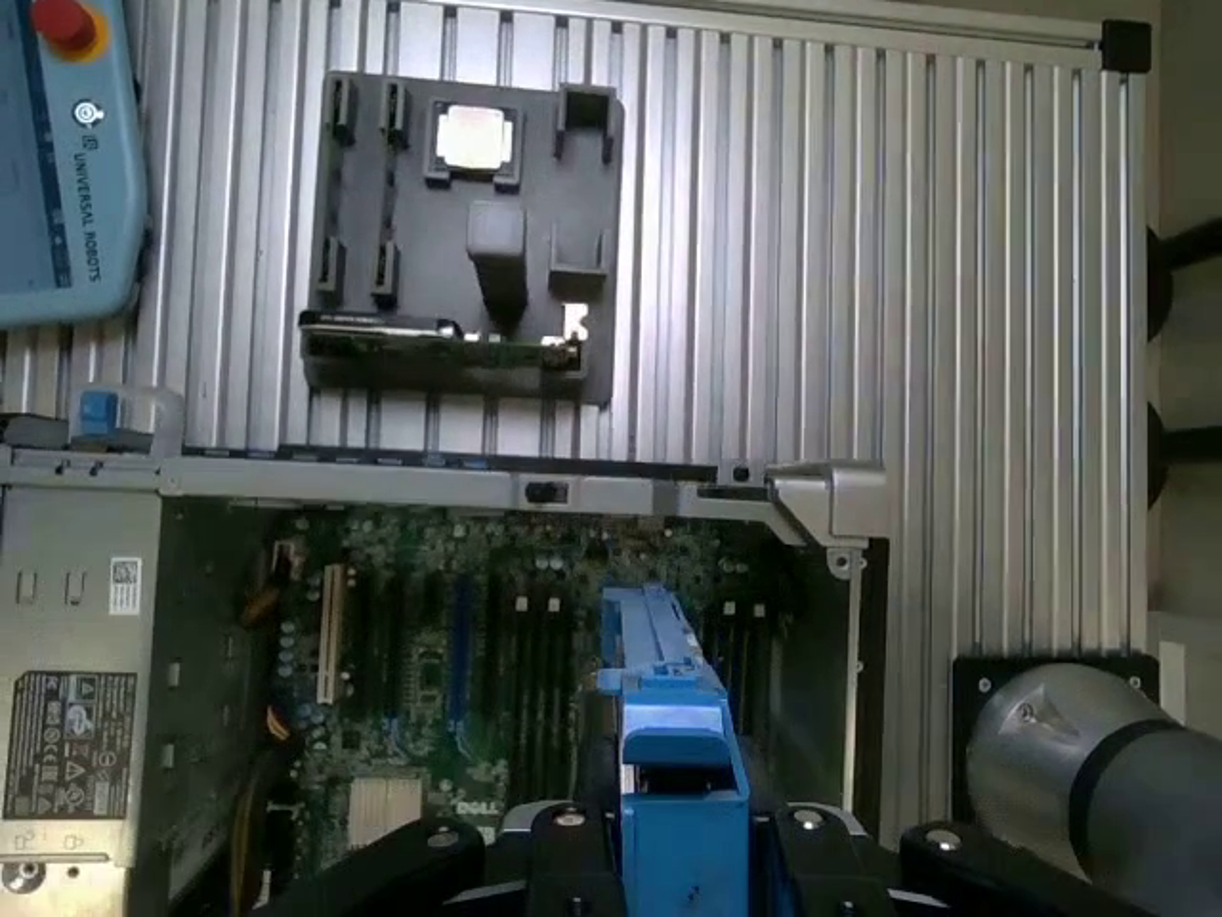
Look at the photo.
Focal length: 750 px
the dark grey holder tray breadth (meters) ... 0.20
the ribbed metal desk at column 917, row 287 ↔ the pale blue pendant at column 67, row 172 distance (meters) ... 0.57
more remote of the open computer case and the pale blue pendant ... pale blue pendant
